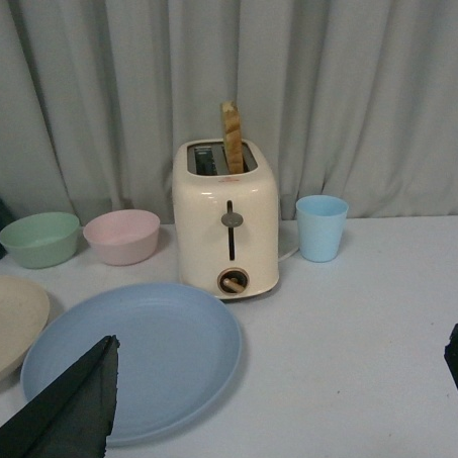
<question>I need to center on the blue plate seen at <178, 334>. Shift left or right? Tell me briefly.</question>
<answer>Left, judging by the image.</answer>
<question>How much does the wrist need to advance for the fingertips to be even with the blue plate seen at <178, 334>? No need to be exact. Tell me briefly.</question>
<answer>The blue plate seen at <178, 334>: 0.29 m.</answer>
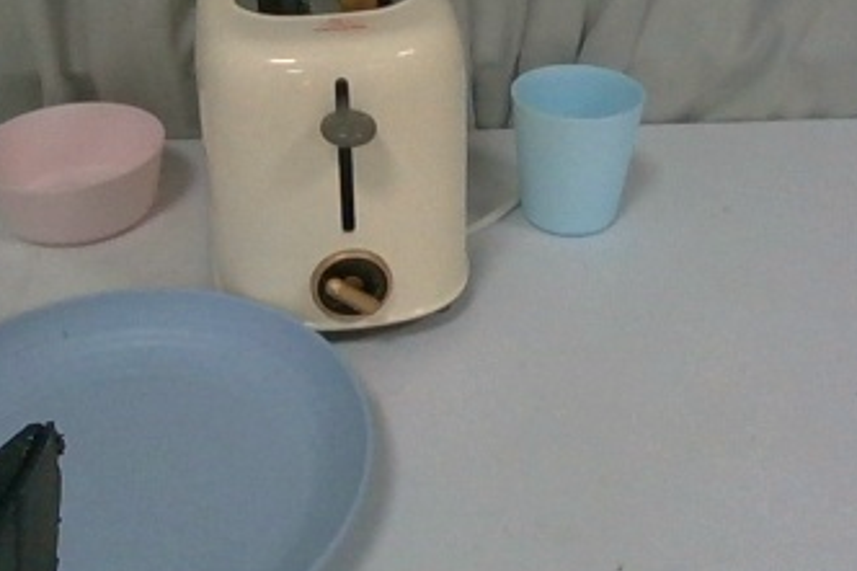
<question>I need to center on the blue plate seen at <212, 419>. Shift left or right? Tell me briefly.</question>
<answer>Left, judging by the image.</answer>
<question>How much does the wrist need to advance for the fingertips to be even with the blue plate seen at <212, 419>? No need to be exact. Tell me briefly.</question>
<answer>The blue plate seen at <212, 419>: 0.29 m.</answer>
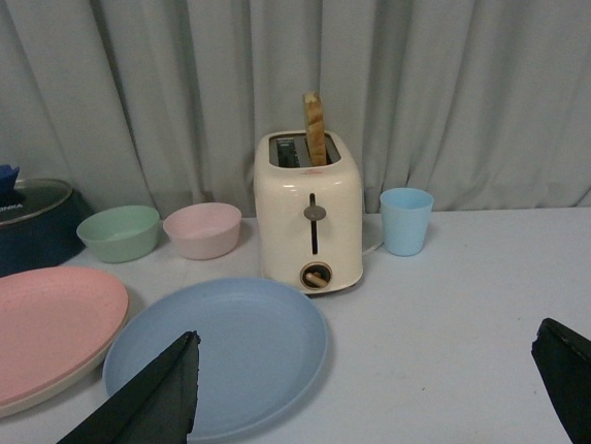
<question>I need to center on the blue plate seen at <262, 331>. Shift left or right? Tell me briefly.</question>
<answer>Left, judging by the image.</answer>
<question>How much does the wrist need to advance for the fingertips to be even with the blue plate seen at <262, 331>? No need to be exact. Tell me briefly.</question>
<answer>The blue plate seen at <262, 331>: 0.28 m.</answer>
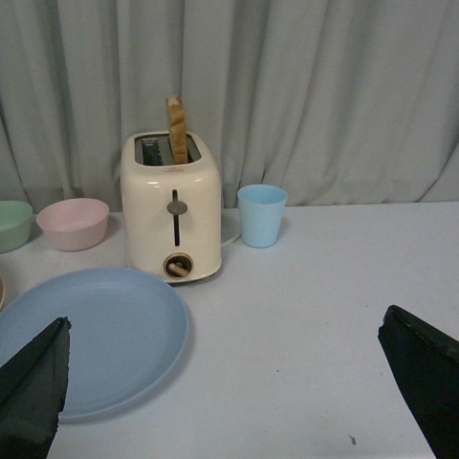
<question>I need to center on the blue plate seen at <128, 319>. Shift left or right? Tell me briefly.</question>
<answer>Left, judging by the image.</answer>
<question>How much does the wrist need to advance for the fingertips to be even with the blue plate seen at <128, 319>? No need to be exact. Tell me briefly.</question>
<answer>The blue plate seen at <128, 319>: 0.28 m.</answer>
